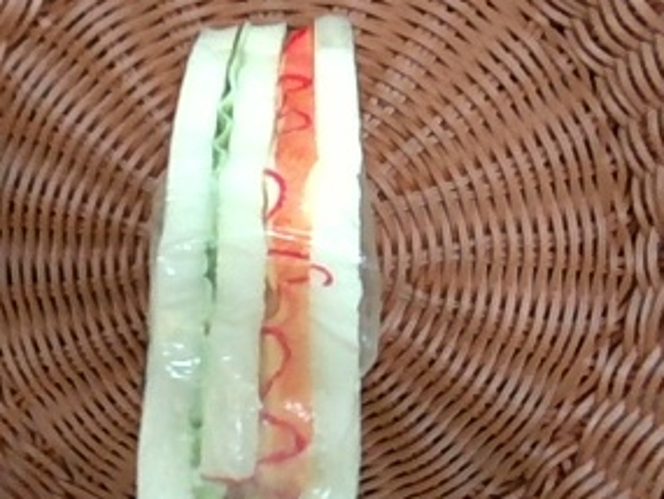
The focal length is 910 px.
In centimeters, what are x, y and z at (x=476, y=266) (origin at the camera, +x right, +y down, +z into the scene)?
(4.5, 0.6, 29.8)

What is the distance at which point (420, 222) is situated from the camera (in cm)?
29.2

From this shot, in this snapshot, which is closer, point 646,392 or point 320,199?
point 320,199

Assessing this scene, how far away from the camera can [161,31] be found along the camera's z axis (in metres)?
0.282

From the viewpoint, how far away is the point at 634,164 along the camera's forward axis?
294 mm

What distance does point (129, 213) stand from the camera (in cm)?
29.0

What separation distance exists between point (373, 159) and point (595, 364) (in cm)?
10.0

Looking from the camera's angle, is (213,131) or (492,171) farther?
(492,171)

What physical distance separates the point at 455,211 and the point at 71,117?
0.126 metres

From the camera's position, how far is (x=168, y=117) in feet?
0.930

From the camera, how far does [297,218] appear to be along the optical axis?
224 mm

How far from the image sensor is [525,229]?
29.5 centimetres

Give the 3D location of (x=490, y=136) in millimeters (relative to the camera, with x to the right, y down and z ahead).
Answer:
(48, -35, 290)

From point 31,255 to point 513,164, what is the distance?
15.9cm

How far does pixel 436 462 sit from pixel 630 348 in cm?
7.3

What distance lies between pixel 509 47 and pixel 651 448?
0.424 ft

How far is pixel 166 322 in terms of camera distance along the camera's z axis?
8.18 inches

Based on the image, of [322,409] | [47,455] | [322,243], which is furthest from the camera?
[47,455]

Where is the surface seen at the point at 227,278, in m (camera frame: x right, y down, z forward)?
(-0.025, 0.007, 0.213)

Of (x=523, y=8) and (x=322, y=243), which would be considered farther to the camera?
(x=523, y=8)

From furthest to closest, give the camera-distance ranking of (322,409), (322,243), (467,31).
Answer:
(467,31)
(322,243)
(322,409)

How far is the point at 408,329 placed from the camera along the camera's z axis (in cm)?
30.1

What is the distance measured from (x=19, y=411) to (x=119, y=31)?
0.440 feet
